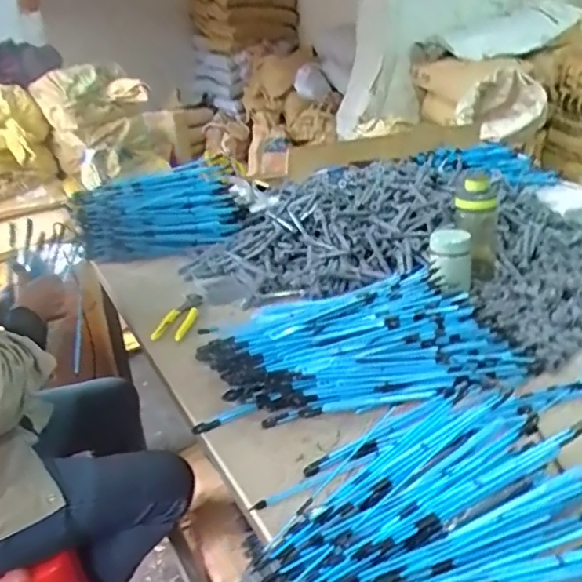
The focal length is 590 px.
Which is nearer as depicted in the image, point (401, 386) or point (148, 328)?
point (401, 386)

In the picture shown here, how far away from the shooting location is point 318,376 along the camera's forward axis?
69.3cm

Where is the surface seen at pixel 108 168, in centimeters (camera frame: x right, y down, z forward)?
(-66.3, -44.7, 216.4)

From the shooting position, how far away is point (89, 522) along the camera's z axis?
0.94 m

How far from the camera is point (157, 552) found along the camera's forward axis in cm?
149.5

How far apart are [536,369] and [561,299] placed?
184 millimetres

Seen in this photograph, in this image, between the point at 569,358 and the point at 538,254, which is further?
the point at 538,254

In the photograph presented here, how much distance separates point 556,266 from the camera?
1.01 m

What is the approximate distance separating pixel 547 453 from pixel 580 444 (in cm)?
13.1

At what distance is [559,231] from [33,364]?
0.94 m

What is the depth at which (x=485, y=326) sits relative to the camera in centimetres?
79.2

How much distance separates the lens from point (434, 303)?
796mm

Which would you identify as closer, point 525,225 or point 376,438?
point 376,438

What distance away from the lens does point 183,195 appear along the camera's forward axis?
49.98 inches

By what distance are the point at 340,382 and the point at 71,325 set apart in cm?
74.7

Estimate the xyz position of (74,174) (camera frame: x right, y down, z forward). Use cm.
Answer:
(-82.2, -44.2, 225.5)

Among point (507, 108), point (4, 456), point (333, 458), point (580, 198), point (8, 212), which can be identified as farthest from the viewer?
point (507, 108)

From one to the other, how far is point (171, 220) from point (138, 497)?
575 mm

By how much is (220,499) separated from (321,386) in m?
0.81

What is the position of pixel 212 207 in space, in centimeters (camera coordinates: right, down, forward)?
(-17.5, -18.5, 132.0)

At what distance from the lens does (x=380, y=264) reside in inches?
43.30

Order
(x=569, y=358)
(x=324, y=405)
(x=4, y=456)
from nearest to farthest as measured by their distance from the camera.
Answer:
1. (x=324, y=405)
2. (x=569, y=358)
3. (x=4, y=456)

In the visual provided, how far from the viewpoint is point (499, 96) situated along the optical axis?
8.516 ft
